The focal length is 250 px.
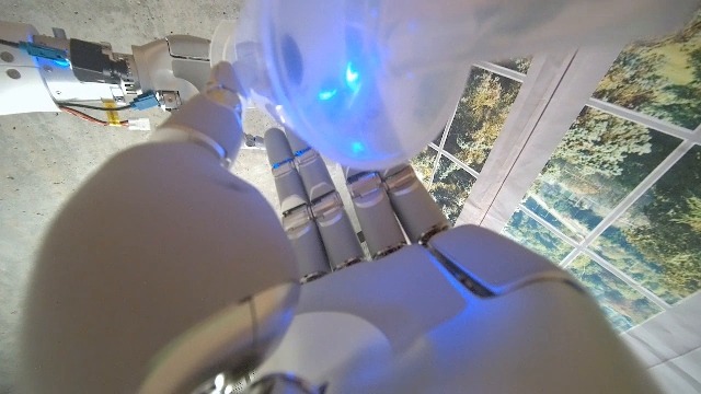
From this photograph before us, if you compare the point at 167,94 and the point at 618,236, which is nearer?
the point at 167,94

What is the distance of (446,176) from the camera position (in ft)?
2.090

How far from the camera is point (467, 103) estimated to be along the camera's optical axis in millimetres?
531

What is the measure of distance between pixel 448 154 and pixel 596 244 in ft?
1.022

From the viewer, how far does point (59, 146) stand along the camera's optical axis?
61.5cm

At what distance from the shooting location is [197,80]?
0.314m

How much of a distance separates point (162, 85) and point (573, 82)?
57.5 centimetres

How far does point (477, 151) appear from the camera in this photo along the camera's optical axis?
54.4 centimetres

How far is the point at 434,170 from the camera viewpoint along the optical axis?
2.190 feet

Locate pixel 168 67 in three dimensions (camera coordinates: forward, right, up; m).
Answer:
(0.296, -0.213, 0.150)

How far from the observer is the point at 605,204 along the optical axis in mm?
383

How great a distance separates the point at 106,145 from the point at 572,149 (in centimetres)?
105.1

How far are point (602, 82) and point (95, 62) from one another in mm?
612

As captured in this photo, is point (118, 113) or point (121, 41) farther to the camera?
point (121, 41)

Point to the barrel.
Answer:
(351, 76)

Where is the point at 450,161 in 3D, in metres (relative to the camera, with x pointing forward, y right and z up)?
(0.612, 0.264, 0.095)

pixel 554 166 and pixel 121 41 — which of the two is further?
pixel 121 41

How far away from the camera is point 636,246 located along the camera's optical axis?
1.201 ft
